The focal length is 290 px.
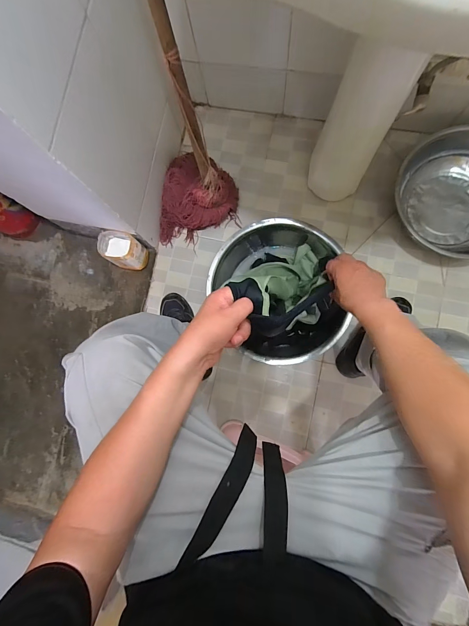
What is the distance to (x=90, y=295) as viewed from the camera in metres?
0.94

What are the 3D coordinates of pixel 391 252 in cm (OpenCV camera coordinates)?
(47.2, -18.2, 87.4)

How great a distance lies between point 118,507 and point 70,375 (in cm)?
17.1

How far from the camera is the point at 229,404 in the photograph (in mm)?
877

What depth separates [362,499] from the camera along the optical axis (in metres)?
0.36

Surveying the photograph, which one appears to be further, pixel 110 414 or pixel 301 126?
pixel 301 126

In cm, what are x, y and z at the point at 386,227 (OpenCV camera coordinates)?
(46.5, -26.3, 89.4)

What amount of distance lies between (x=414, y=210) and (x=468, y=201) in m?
0.15

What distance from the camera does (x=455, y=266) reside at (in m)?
0.85

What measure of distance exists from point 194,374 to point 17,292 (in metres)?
0.91

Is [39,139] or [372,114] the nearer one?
[39,139]

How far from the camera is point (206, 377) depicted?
87.7 cm

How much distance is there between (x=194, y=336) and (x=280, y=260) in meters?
0.57

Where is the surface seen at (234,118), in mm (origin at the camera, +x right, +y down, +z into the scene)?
(-1, -643, 968)

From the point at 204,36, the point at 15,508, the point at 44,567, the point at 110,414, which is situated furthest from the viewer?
the point at 15,508

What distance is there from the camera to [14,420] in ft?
3.02

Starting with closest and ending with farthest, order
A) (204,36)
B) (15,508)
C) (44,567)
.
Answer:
1. (44,567)
2. (204,36)
3. (15,508)

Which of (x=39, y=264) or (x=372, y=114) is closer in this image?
(x=372, y=114)

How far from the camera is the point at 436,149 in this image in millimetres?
822

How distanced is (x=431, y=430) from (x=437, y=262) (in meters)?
0.74

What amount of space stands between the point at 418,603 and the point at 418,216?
904 millimetres

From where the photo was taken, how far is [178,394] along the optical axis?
0.36m

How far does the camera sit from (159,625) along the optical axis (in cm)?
28.6
